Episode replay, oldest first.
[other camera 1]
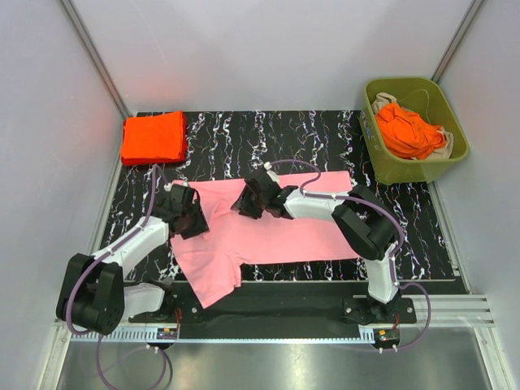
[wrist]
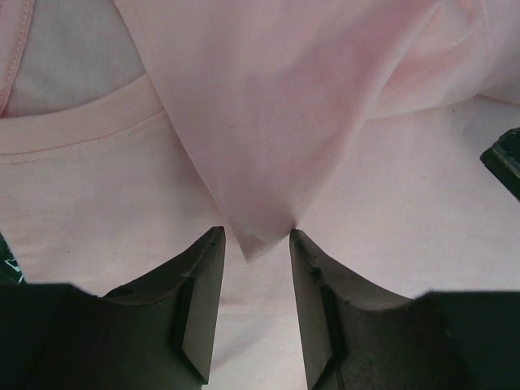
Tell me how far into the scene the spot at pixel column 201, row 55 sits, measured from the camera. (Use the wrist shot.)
roughly 5.3 inches

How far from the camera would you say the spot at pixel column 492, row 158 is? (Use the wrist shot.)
roughly 6.3 inches

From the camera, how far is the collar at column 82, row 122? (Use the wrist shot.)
roughly 5.1 inches

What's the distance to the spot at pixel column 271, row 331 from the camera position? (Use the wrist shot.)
roughly 8.3 inches

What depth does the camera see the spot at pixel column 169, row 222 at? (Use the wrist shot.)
roughly 6.2 inches

